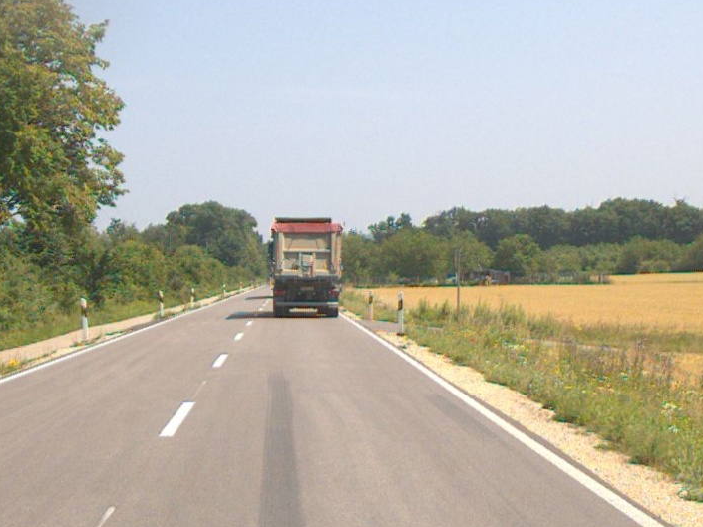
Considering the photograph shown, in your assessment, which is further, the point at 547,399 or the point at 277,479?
the point at 547,399

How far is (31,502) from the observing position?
437 inches

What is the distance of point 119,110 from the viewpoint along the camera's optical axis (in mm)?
75506

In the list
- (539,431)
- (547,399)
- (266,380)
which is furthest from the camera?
(266,380)

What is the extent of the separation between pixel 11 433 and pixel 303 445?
11.6 ft

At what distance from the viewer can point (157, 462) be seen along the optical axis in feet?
43.5

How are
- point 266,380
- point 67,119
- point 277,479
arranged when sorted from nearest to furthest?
point 277,479 < point 266,380 < point 67,119

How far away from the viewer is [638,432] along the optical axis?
48.4ft

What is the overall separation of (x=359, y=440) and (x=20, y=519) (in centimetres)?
536

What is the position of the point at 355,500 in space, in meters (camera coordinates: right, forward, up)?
(0.02, 11.23, -1.58)

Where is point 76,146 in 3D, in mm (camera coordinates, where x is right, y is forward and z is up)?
(-12798, 74755, 5188)

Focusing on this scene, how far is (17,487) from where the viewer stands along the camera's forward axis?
11.9 meters

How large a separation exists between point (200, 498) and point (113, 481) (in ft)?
4.00

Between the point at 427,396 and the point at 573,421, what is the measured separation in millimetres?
2973

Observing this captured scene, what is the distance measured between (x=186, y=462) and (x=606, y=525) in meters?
4.36

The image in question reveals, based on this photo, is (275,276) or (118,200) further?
(118,200)

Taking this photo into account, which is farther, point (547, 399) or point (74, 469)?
point (547, 399)

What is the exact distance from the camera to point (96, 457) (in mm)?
13847

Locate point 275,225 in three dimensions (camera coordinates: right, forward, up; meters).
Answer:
(-2.81, 59.73, 1.33)

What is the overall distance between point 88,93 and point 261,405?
186 feet

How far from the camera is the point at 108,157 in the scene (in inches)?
3036

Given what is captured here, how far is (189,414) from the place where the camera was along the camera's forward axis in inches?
695

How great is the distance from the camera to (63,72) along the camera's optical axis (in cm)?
7362
